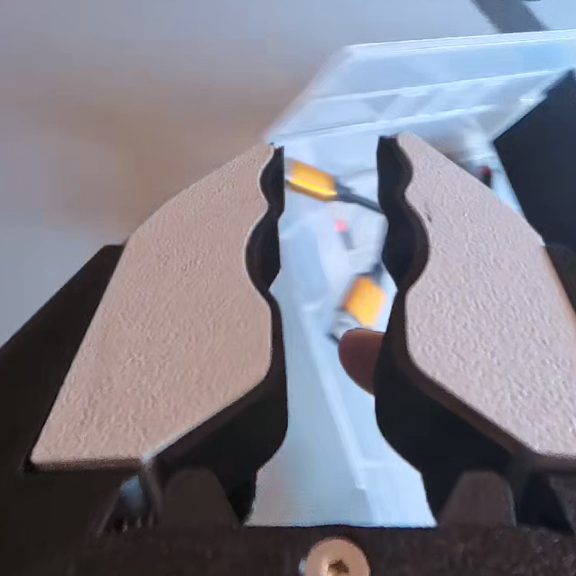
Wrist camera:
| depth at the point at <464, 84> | 22.6 cm. |
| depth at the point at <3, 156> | 23.7 cm. |
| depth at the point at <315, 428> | 25.6 cm. |
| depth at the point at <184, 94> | 26.8 cm. |
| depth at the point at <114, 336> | 8.2 cm. |
